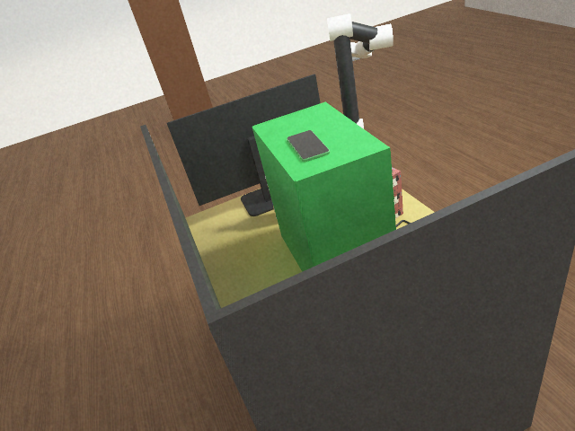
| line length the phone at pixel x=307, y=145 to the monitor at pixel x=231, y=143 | 2 feet |
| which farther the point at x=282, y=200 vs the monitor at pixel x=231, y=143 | the monitor at pixel x=231, y=143 |
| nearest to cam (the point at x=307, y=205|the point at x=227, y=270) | the point at x=307, y=205 |
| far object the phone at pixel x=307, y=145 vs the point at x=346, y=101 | the point at x=346, y=101 |
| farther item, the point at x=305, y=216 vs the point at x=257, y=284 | the point at x=257, y=284 |
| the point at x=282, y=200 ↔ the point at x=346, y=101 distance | 2 feet |
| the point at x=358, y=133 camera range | 4 feet |
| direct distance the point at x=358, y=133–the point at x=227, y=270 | 2 feet |
